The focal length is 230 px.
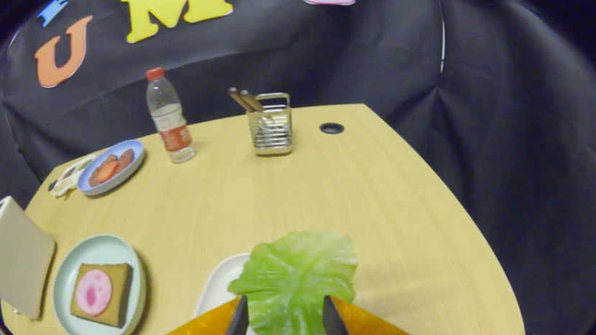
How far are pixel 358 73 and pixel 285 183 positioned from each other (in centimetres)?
59.6

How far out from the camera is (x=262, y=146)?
0.43 metres

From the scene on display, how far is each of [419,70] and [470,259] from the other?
30.60 inches

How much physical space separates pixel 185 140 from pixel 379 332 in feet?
1.55

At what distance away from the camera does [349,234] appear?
273 mm

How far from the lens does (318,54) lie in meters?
0.68

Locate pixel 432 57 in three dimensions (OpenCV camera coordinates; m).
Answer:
(0.507, -0.504, 0.664)

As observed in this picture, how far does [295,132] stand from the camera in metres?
0.53

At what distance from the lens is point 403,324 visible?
0.521 feet

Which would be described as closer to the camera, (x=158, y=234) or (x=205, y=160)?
(x=158, y=234)

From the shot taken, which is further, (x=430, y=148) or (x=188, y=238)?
(x=430, y=148)

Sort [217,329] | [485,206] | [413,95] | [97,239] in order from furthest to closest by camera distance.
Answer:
[413,95], [485,206], [97,239], [217,329]

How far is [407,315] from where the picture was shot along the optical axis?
0.17 meters

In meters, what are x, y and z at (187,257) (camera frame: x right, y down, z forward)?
(-0.141, 0.127, 0.247)

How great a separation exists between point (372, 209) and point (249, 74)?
614 mm

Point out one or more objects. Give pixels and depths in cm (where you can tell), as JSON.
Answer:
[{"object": "lettuce leaf", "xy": [292, 281]}, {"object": "white tray", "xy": [217, 281], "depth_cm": 21.5}]

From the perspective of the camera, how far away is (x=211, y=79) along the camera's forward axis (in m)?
0.66

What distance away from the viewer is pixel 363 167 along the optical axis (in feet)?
1.31
